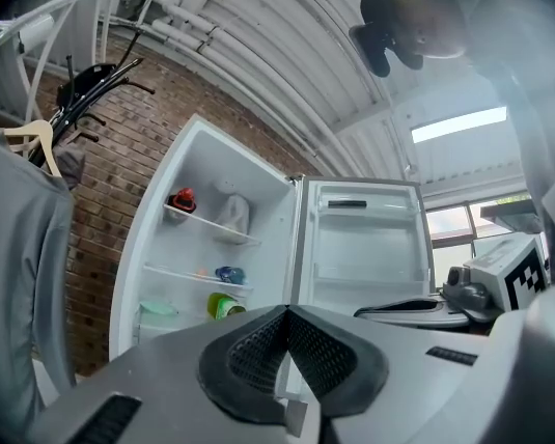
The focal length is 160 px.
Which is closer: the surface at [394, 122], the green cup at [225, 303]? The green cup at [225, 303].
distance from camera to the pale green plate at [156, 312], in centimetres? 46.0 centimetres.
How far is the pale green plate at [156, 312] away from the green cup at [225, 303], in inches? 10.8 inches.
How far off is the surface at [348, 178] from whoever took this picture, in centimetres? 56.2 centimetres.
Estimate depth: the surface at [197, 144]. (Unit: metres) 0.478 metres.
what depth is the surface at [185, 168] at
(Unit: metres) 0.587 metres.
